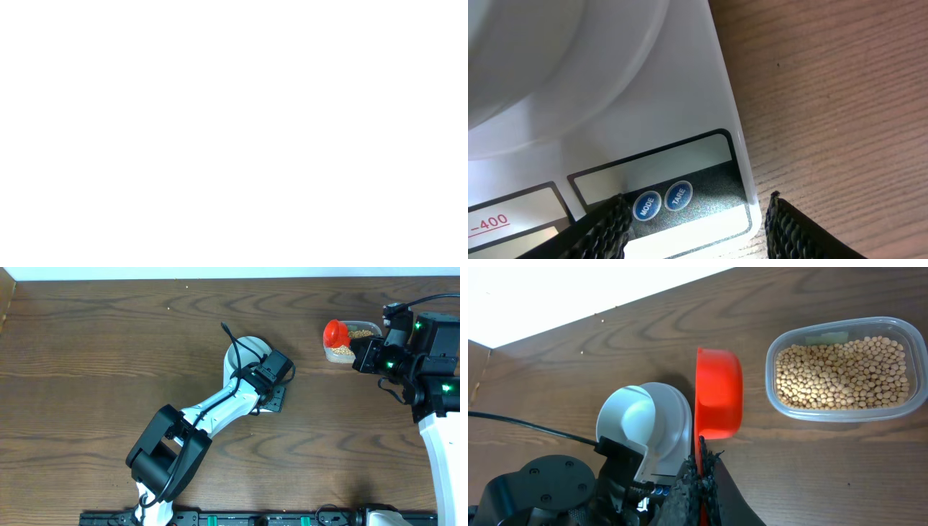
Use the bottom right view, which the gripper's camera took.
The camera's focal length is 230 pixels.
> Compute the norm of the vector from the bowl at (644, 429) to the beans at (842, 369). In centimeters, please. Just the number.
30.4
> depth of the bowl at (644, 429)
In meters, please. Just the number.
0.399
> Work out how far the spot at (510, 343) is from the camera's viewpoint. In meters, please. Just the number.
0.815
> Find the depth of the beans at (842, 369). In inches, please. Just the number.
11.1
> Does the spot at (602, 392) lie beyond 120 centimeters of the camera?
no
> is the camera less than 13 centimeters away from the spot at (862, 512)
no
